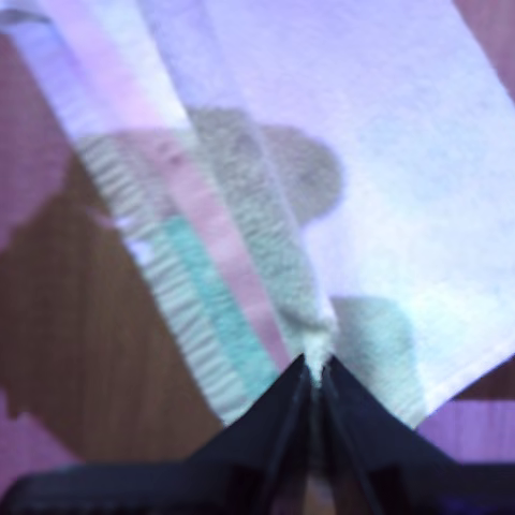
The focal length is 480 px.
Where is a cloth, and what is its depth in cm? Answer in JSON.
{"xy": [321, 174], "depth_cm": 16.6}
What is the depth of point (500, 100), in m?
0.166
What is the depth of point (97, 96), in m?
0.175
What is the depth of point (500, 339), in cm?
16.3
